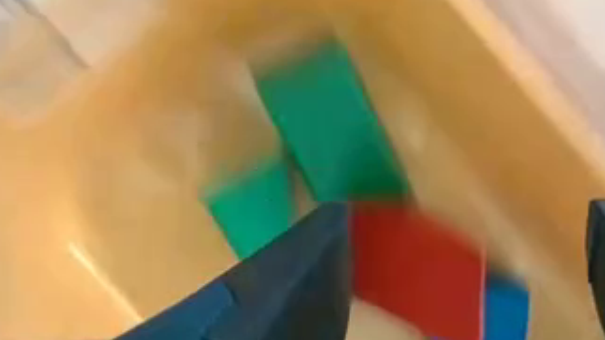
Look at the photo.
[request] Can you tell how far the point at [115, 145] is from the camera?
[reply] 21.7 centimetres.
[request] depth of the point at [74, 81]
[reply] 21.6 centimetres.
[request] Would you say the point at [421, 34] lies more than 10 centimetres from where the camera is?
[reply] Yes.
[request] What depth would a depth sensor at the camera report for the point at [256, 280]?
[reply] 7.8 centimetres.
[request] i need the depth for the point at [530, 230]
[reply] 21.4 centimetres.
